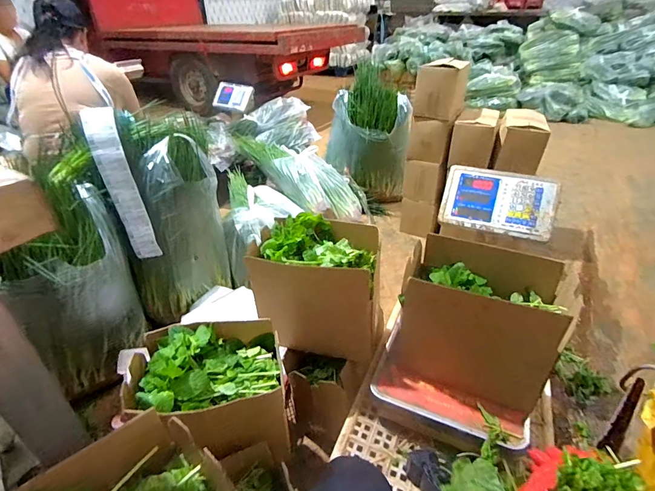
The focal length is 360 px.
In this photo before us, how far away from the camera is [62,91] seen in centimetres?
119.7

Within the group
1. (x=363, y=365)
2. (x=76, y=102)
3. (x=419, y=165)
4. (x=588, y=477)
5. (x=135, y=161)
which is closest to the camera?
(x=588, y=477)

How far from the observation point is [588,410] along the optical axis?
93.8 cm

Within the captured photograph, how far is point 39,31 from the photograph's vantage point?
121.6 centimetres

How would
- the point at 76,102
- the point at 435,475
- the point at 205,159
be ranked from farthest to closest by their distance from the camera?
the point at 76,102 > the point at 205,159 > the point at 435,475

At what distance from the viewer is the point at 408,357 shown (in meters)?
0.76

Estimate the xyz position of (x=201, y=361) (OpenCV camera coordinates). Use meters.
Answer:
(-0.233, 0.215, 0.677)

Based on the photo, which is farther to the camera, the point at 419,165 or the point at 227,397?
the point at 419,165

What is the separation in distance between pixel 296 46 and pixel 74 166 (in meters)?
2.10

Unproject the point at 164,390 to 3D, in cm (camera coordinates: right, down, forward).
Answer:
(-25.8, 23.0, 57.5)

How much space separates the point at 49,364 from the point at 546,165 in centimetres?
270.7

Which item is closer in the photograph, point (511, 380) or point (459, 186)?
point (511, 380)

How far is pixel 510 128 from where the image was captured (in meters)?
1.27

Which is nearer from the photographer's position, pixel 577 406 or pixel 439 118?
pixel 577 406

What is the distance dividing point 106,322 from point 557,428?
3.742 ft

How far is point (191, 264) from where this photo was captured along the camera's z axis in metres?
1.05

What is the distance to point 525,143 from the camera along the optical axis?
1276 mm

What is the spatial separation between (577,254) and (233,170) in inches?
56.90

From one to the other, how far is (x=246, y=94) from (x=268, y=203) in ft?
2.55

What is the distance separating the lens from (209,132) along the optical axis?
188.9 cm

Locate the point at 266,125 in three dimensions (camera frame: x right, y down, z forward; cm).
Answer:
(-31.1, -61.4, 186.1)

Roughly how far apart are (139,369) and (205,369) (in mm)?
116

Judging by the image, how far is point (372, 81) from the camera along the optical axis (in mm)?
1663
